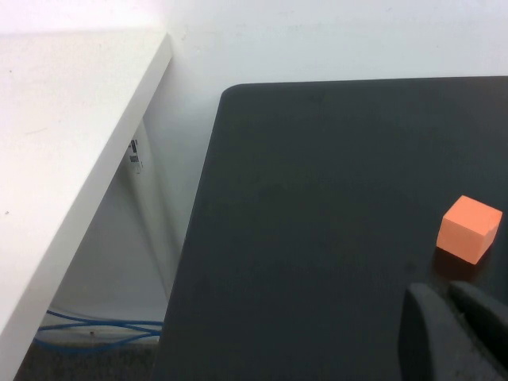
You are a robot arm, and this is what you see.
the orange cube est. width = 42 millimeters
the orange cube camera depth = 374 millimeters
